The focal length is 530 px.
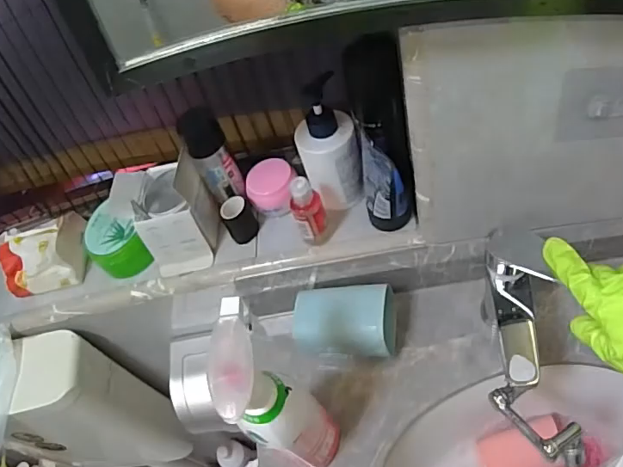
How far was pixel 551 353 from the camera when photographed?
0.544 m

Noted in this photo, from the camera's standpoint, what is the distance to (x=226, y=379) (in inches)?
14.73

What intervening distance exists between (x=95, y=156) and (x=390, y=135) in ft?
1.248

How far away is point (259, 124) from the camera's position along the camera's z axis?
2.039 feet

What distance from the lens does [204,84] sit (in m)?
0.563

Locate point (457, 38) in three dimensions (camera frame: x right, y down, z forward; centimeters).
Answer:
(9.8, -14.5, 36.1)

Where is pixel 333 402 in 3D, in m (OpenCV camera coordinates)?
(0.020, 0.182, 0.558)

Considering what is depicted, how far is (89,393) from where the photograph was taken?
0.664 meters

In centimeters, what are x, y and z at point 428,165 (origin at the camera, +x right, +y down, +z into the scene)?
(10.5, -6.4, 47.8)

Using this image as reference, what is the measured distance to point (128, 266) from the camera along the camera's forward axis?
63.4cm

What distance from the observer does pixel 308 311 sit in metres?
0.562

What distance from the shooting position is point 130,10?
1459 mm

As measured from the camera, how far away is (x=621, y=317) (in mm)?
340
